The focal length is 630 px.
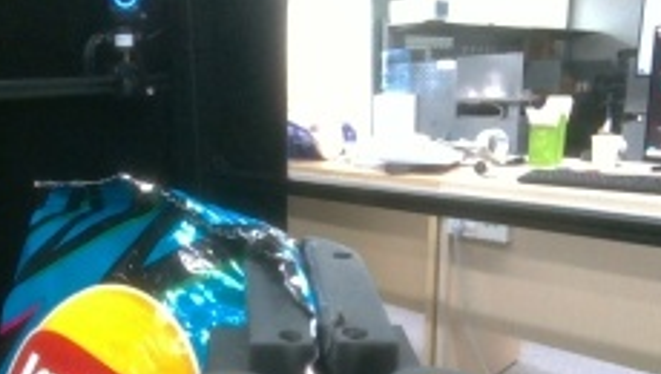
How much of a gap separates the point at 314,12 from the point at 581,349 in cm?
251.8

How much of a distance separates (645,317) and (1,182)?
1.500 metres

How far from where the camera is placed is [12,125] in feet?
4.203

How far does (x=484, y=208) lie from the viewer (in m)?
1.250

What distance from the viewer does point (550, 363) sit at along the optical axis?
2305 millimetres

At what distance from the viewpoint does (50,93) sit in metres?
1.321

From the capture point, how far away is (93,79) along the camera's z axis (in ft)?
4.633

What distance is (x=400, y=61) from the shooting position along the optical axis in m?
4.380

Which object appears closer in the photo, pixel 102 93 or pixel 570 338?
pixel 102 93

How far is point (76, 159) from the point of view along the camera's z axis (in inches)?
55.26

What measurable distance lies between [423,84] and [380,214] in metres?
2.476

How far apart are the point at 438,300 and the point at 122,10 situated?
1.160 m

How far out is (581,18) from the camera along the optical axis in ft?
14.931

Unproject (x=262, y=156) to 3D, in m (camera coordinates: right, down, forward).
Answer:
(-0.171, -0.074, 1.562)

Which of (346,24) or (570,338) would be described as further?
(346,24)

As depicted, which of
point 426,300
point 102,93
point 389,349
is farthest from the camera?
point 426,300

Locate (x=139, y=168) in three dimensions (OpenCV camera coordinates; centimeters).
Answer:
(-48.2, -4.8, 153.7)

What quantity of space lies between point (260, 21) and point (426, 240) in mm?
778

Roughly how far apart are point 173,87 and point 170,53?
8.3 centimetres

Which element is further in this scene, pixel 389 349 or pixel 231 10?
pixel 231 10

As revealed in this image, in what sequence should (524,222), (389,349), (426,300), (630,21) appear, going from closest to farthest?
1. (389,349)
2. (524,222)
3. (426,300)
4. (630,21)

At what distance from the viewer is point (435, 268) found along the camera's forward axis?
1.841m

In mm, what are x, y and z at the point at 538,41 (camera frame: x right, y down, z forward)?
(1344, -942, 4458)
